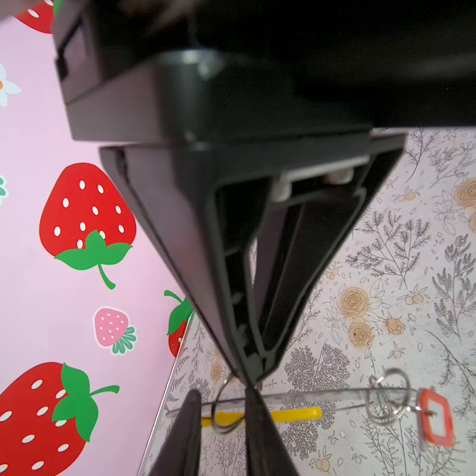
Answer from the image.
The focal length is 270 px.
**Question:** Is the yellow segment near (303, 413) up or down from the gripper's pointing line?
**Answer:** It's down in the gripper's frame.

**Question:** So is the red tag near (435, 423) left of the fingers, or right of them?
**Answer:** Confirmed: right.

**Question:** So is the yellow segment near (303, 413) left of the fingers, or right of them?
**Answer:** Confirmed: right.

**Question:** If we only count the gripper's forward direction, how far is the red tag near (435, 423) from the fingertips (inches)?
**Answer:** Something like 3.6 inches.

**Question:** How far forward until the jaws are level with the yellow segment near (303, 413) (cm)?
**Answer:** It's 14.5 centimeters.

